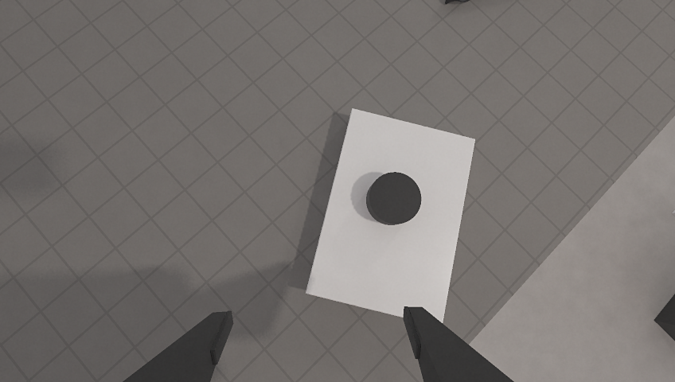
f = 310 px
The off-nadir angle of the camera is 9 degrees.
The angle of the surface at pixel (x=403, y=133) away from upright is 90 degrees.
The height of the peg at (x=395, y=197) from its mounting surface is 1.3 cm.
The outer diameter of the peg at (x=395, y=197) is 2.9 cm.
